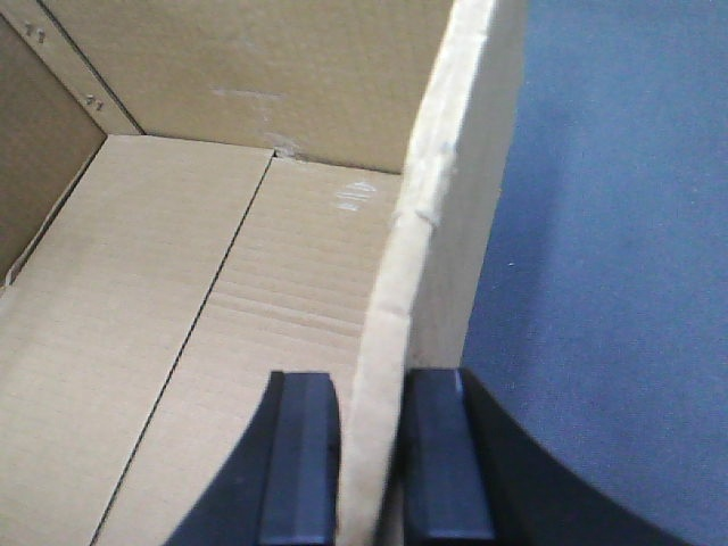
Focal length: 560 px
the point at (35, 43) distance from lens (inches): 14
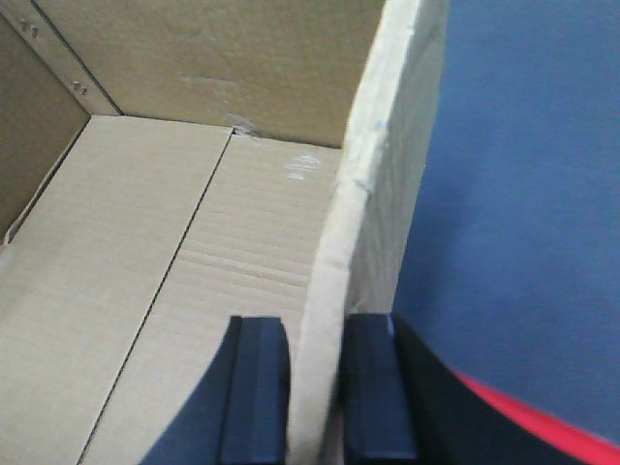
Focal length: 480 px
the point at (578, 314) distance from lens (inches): 16
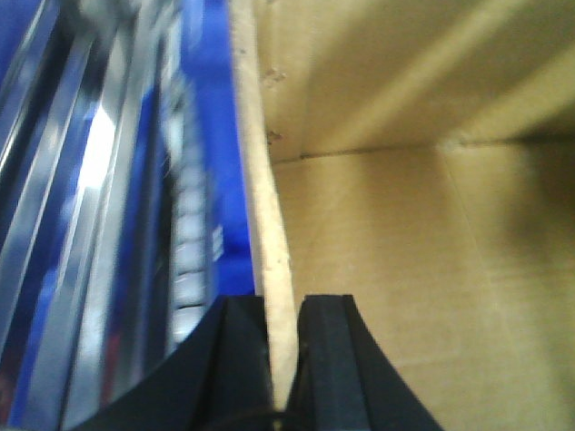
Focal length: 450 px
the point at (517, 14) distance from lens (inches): 10
